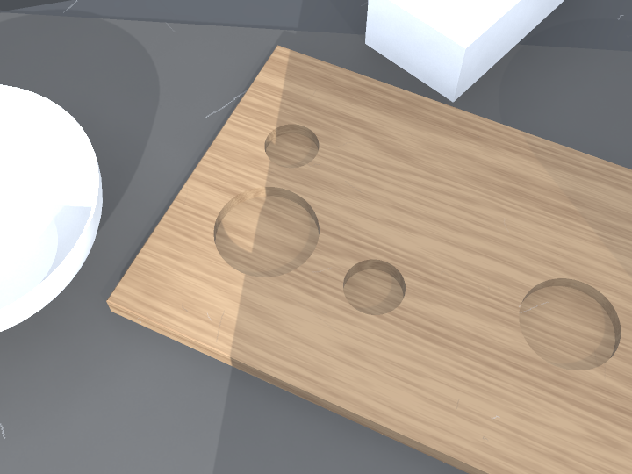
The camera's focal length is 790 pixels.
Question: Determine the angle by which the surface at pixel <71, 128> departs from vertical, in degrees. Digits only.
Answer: 7

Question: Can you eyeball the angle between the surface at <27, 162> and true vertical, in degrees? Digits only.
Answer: 47

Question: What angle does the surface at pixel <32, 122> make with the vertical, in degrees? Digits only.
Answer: 21

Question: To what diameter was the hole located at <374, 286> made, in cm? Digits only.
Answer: 2.3

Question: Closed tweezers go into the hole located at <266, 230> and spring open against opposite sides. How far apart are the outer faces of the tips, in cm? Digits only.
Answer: 4.0

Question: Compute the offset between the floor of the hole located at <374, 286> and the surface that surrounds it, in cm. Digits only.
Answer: 0.8

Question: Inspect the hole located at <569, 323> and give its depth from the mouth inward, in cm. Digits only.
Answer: 0.6

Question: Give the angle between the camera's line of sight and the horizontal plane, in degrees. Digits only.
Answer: 59

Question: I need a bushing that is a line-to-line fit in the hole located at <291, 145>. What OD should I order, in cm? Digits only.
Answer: 2.2

